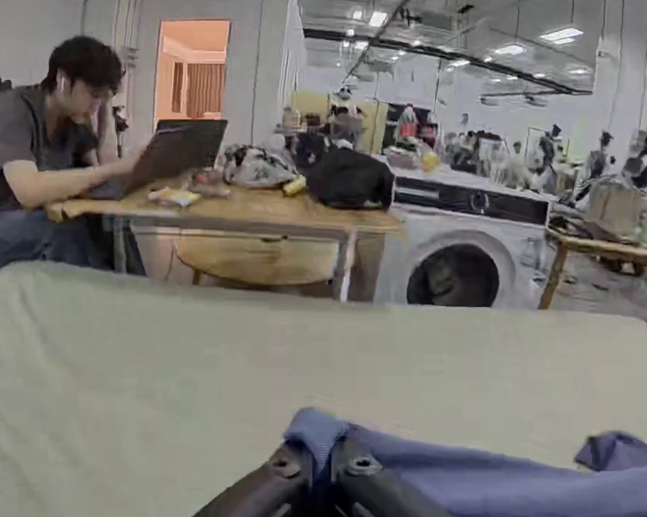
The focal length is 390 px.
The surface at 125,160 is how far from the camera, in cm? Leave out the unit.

99.2

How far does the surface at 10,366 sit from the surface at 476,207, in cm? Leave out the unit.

127.9

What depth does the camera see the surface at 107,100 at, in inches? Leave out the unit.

41.0

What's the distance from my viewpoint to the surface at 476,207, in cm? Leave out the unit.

120.4

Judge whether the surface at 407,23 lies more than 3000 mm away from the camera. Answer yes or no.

yes

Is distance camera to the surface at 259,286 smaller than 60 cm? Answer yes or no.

no

